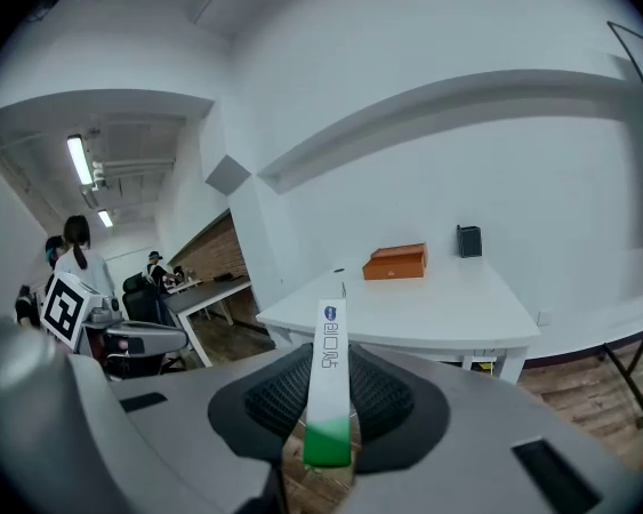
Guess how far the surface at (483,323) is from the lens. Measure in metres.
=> 0.234 m
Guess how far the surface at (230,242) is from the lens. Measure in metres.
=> 1.592 m
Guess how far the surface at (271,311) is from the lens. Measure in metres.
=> 0.581 m
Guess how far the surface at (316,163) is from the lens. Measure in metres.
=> 0.862 m
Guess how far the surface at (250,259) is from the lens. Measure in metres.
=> 1.149 m
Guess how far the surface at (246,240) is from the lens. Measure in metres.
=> 1.120 m
